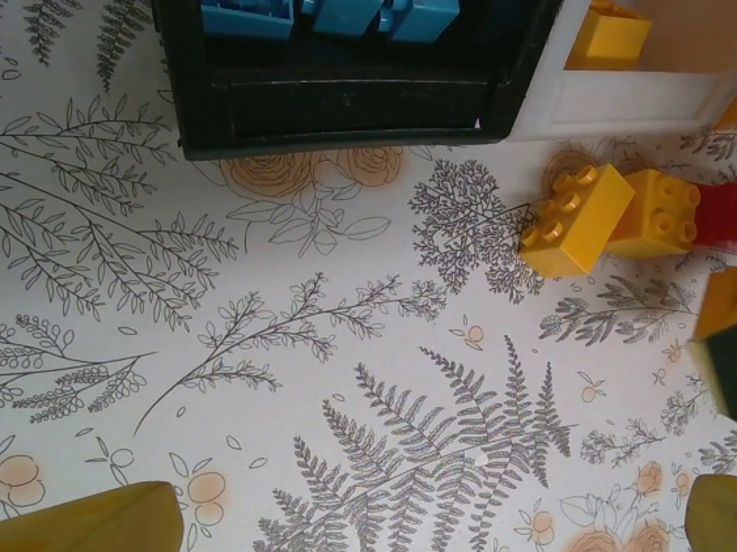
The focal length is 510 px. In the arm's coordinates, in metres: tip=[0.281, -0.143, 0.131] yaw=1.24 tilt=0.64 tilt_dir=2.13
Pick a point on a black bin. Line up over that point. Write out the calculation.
Black bin: at (341, 105)
Going straight down, the gripper lands at: (303, 411)
Offset right in the image ≈ 0.004 m
Offset up in the image ≈ 0.105 m
Image right, in the arm's axes = (cos(yaw), sin(yaw)) = (cos(1.24), sin(1.24)) = (0.325, 0.946)
Image up, in the arm's axes = (-sin(yaw), cos(yaw)) = (-0.946, 0.325)
Move = offset right · image right + offset up · image up = 0.004 · (0.325, 0.946) + 0.105 · (-0.946, 0.325) = (-0.098, 0.038) m
Goal = tip + move = (0.281, -0.143) + (-0.098, 0.038) = (0.183, -0.105) m
Length of the move = √((-0.098)² + 0.038²) = 0.105 m
Lined up to begin with (within 0.02 m)? 0.105 ≥ 0.02, so no
